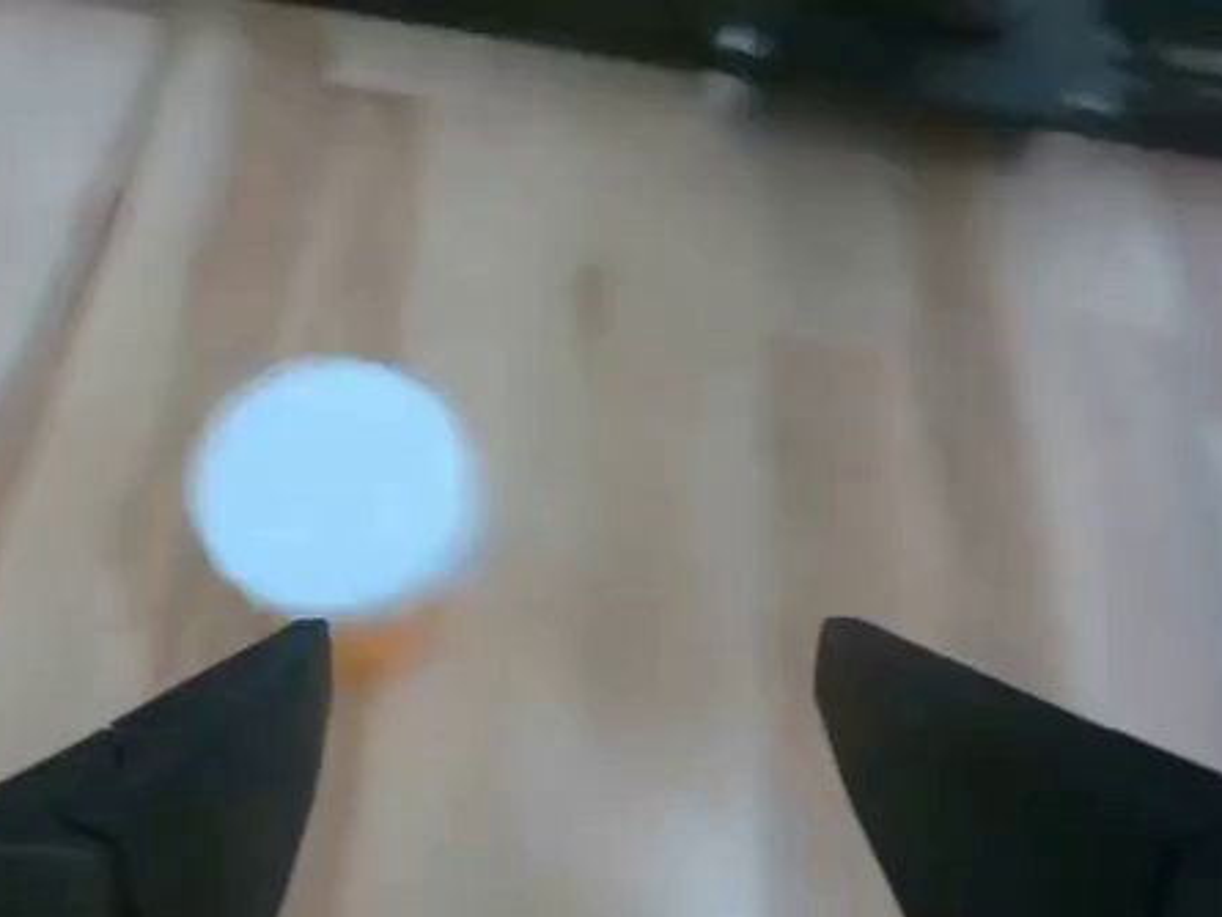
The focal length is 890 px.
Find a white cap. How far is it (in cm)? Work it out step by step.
Position in the image: (333, 506)
Endpoints: (185, 487), (476, 487)
Apparent size = 476 - 185 = 291 px
Real size: about 4.7 cm
Distance from the camera = focal length * real size / apparent size = 890 * 4.7 / 291 = 14.4 cm
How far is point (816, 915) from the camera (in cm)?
18.6
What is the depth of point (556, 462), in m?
0.23
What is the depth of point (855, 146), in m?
0.28
